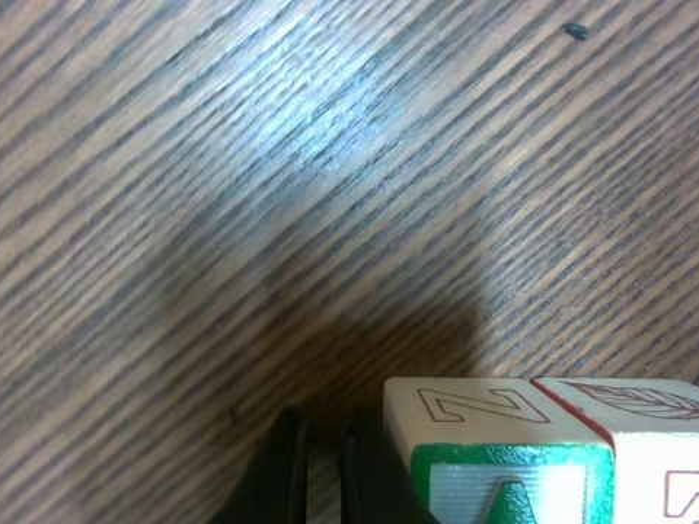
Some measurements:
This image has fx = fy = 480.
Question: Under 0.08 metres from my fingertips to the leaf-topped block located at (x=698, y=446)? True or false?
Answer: true

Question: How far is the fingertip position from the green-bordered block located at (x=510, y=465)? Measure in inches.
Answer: 1.5 inches in a straight line.

